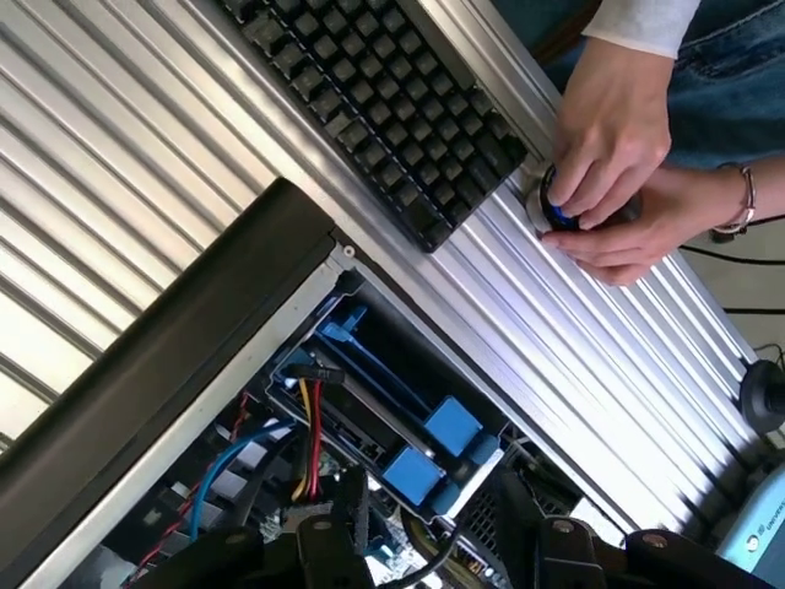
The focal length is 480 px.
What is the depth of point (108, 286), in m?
0.33
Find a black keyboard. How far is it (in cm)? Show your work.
Location: (372, 66)
Edges: (321, 129), (441, 33)
Size in pixels = sqrt((441 - 321)^2 + (129 - 33)^2) = 154 px
Real size ≈ 11.8 cm
Distance = focal length * real size / size in pixels = 480 * 11.8 / 154 = 36.8 cm
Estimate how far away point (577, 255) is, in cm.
43.3
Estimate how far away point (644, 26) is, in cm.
31.9
